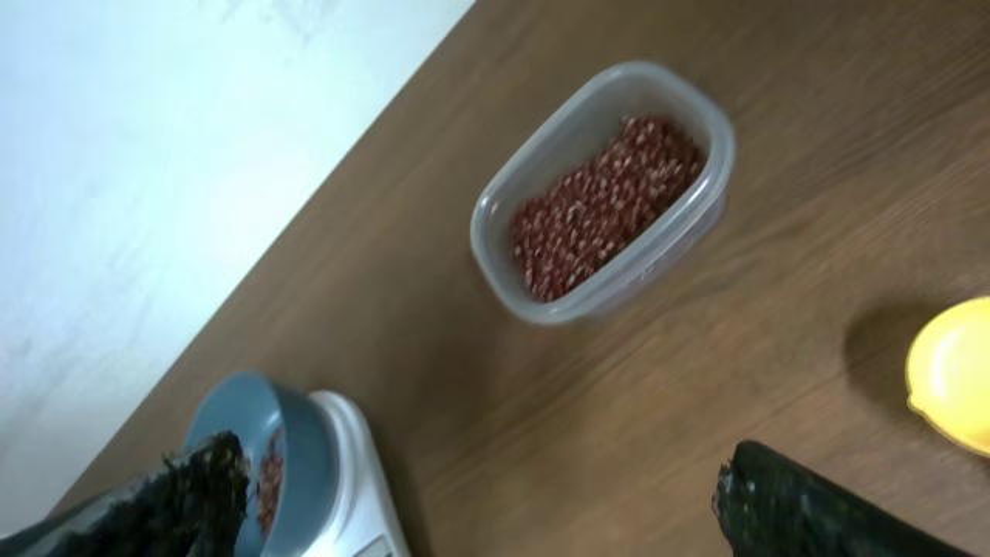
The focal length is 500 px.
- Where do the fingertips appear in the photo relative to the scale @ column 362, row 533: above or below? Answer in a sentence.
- In the photo, the fingertips are above the scale @ column 362, row 533.
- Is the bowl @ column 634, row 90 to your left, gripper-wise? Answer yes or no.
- No.
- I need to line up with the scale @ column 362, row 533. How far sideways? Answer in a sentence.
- To line the gripper up with the scale @ column 362, row 533, it needs to move 10.3 cm to the left.
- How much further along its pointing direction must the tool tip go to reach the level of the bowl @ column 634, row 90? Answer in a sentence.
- In the gripper's forward direction, the gap from the tips to the bowl @ column 634, row 90 measures 26.0 cm.
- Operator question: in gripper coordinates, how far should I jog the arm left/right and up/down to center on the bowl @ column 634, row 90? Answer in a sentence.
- The alignment correction needed for the bowl @ column 634, row 90 in the gripper's own frame is 8.8 cm to the right and 4.8 cm up.
